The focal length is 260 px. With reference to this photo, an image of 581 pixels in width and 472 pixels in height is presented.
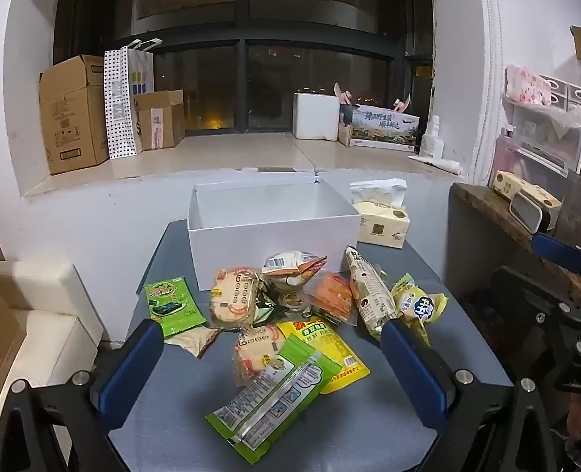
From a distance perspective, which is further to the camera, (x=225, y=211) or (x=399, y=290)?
(x=225, y=211)

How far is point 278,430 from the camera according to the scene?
0.735ft

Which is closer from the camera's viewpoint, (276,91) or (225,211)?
(225,211)

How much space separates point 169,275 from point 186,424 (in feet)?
0.94

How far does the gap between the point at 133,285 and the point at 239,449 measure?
0.69 m

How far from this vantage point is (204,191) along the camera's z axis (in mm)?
546

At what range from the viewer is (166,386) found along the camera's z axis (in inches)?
10.47

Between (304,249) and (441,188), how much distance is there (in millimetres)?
570

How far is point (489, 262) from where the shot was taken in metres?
0.98

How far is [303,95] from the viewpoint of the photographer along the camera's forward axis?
2.869 feet

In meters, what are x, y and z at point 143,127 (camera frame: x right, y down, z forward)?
(-0.514, -0.390, 0.772)

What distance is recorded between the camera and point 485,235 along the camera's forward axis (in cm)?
87.9

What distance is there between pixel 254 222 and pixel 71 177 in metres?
0.62

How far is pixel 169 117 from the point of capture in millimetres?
778

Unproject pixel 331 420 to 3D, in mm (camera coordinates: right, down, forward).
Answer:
(51, 213, 249)

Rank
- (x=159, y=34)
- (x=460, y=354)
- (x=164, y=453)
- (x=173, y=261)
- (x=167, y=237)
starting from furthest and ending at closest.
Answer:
1. (x=159, y=34)
2. (x=167, y=237)
3. (x=173, y=261)
4. (x=460, y=354)
5. (x=164, y=453)

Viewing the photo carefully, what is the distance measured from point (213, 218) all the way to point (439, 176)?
0.68 metres

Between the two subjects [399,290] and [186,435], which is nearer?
[186,435]

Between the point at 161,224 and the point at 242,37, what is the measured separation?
0.82 metres

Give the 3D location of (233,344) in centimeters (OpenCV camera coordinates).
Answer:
(-7.8, 15.1, 34.0)

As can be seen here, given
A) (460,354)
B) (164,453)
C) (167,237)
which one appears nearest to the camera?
(164,453)

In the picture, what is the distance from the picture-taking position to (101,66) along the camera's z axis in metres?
0.58

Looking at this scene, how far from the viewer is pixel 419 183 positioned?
70.8 centimetres
